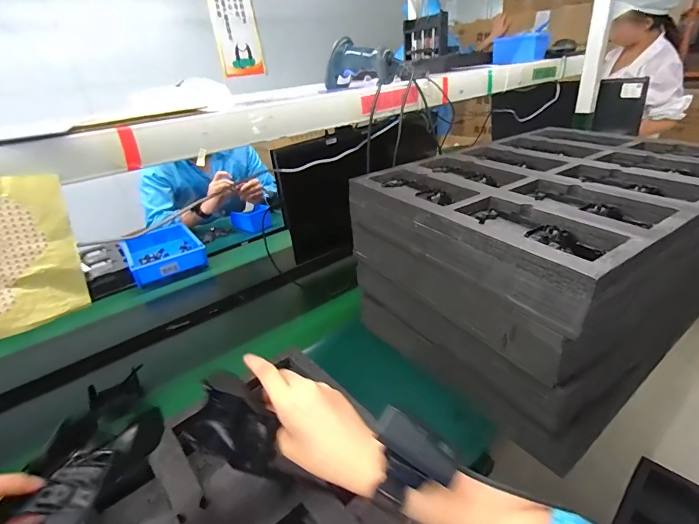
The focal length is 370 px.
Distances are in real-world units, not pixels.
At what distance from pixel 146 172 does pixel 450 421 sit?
4.462ft

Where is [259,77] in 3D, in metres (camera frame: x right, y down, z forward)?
(-0.623, -1.280, 2.586)

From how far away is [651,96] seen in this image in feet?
4.800

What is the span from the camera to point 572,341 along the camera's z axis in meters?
0.390

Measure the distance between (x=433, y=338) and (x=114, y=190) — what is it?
1.290 m

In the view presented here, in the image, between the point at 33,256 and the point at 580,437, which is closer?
the point at 33,256

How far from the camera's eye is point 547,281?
1.287ft

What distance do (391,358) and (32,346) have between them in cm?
87.2

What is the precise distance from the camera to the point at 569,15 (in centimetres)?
182.1

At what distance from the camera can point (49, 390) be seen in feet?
2.466

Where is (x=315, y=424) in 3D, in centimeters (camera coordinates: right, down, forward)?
(-3.1, 15.2, 34.8)

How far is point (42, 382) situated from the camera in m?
0.760

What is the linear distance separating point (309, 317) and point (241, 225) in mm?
667

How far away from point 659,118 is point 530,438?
1.580 metres

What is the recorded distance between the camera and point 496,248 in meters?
0.438

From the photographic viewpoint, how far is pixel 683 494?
0.763 meters

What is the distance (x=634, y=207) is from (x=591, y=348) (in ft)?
0.722

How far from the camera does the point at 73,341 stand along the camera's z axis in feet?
3.041

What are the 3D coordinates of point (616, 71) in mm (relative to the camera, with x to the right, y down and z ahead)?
(1113, -792, 1554)

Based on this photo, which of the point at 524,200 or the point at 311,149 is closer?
the point at 524,200

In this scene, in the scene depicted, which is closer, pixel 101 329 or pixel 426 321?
pixel 426 321

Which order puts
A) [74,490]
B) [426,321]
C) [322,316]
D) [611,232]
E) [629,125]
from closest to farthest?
[74,490] → [611,232] → [426,321] → [322,316] → [629,125]

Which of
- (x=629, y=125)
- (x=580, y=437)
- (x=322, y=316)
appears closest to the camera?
(x=580, y=437)
